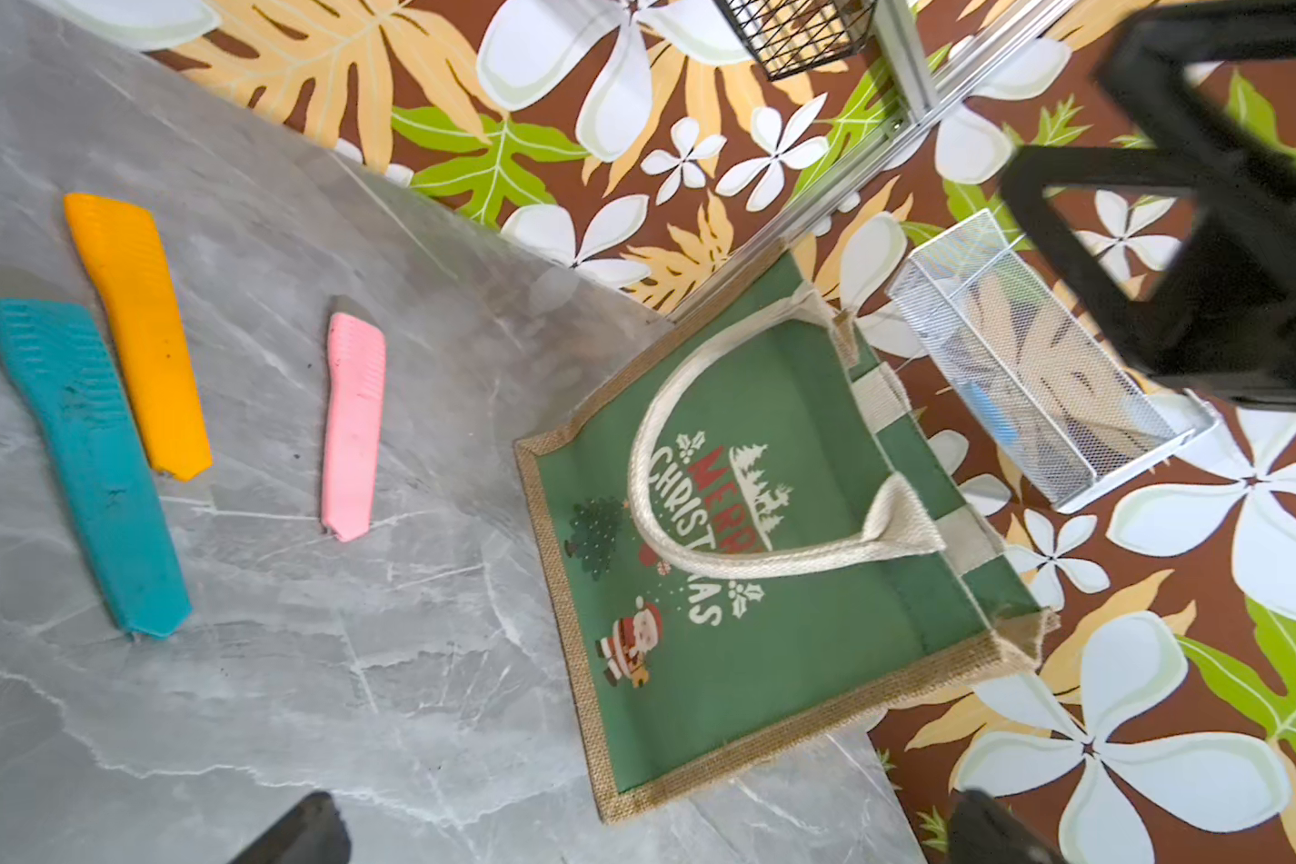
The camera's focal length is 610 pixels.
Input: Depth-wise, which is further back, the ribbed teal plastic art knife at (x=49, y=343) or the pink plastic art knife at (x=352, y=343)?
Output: pink plastic art knife
